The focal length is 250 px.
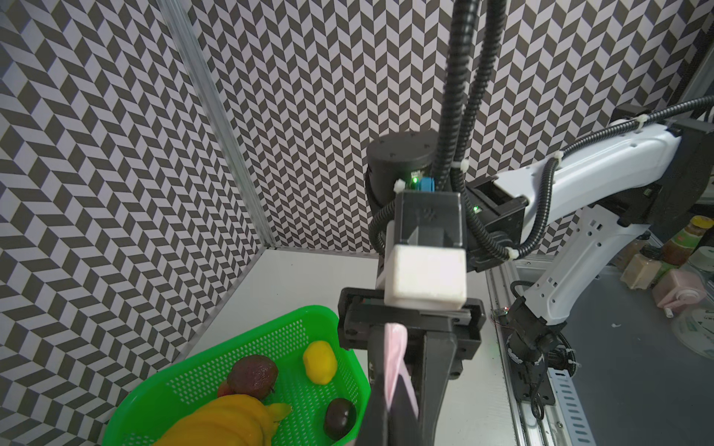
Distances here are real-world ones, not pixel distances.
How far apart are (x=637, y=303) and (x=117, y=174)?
114.7 centimetres

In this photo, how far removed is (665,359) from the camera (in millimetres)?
515

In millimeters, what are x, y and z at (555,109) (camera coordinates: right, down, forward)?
(366, -270, 532)

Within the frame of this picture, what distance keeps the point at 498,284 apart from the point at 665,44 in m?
0.534

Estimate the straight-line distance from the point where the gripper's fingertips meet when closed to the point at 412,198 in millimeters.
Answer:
75

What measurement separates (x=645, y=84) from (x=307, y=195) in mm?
801

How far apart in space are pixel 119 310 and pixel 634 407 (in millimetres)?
973

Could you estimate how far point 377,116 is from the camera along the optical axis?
23.25 inches

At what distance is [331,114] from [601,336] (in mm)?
784

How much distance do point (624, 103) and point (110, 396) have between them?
1.127 meters

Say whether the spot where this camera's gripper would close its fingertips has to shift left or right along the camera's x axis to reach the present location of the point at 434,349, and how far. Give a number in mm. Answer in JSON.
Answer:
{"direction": "right", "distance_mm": 31}

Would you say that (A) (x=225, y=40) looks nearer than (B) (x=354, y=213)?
Yes

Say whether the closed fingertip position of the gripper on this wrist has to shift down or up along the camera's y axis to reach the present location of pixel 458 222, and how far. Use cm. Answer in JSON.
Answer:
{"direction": "up", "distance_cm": 6.0}

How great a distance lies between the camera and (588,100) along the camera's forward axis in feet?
1.687

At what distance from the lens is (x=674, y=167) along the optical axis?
0.830 ft

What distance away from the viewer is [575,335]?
0.566 meters

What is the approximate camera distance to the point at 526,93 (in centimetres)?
52.3

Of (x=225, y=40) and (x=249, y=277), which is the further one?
(x=249, y=277)

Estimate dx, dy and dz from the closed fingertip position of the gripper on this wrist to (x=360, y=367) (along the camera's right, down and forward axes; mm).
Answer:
(-40, 151, 341)

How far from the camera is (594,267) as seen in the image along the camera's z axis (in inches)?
13.95

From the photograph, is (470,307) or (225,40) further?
(225,40)

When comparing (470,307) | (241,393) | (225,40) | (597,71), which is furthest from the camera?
(225,40)

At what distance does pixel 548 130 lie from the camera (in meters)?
0.558

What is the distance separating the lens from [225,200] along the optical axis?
0.687 meters

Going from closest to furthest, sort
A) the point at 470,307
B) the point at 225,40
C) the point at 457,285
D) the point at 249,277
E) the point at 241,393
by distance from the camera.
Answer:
1. the point at 457,285
2. the point at 470,307
3. the point at 241,393
4. the point at 225,40
5. the point at 249,277

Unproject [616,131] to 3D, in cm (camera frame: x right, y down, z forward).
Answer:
(23.2, -10.7, 24.9)

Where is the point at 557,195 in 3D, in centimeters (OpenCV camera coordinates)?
(16.9, -4.5, 24.2)
